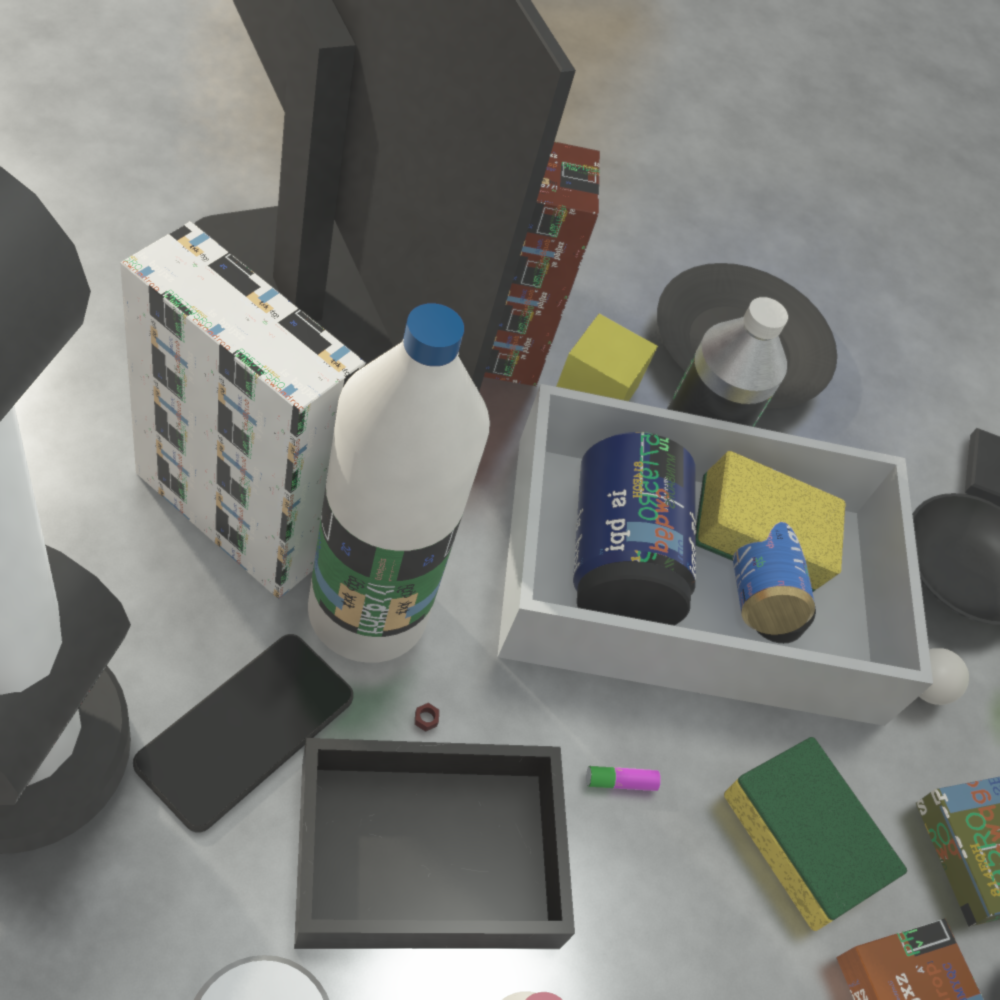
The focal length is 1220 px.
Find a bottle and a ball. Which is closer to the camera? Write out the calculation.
Bottle: pixel (396, 490), depth: about 68.8 cm
Ball: pixel (946, 677), depth: about 91.2 cm
Compare the depths: 68.8 < 91.2
Closer to the camera: bottle
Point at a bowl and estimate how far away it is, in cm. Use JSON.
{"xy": [960, 554], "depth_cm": 102.7}
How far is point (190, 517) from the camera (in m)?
0.896
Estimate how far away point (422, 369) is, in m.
0.645
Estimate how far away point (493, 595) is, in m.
0.918
